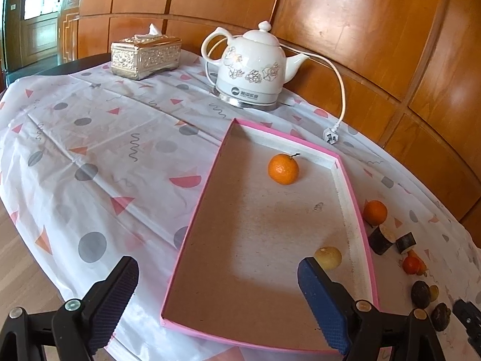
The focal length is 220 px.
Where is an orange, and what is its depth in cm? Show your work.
Position in the image: (283, 167)
Edge pixels: (267, 169), (299, 169)
Apparent size = 299 − 267 = 32 px
Physical size ≈ 4.0 cm
Distance = focal length × physical size ÷ apparent size = 220 × 4.0 ÷ 32 = 27.5 cm
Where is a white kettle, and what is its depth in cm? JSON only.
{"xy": [254, 65], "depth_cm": 37.8}
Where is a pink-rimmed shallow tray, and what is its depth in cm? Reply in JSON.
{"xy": [232, 290], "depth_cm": 17.3}
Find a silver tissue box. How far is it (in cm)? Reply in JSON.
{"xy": [139, 55], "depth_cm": 42.8}
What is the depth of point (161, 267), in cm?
17.7
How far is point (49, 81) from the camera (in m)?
0.40
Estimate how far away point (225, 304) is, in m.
0.16
